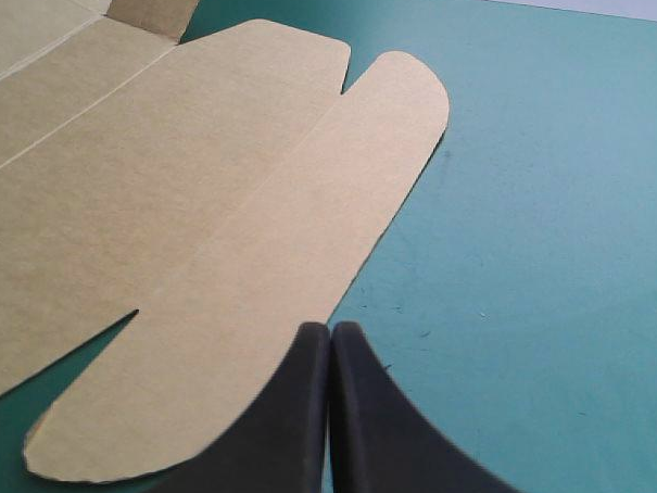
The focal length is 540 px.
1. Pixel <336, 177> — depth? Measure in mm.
406 millimeters
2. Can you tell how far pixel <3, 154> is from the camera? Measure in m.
0.41 meters
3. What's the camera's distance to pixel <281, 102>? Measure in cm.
48 centimeters
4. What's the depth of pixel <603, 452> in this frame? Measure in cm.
27 centimeters
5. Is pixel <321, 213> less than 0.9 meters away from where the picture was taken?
Yes
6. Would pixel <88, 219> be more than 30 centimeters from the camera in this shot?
Yes
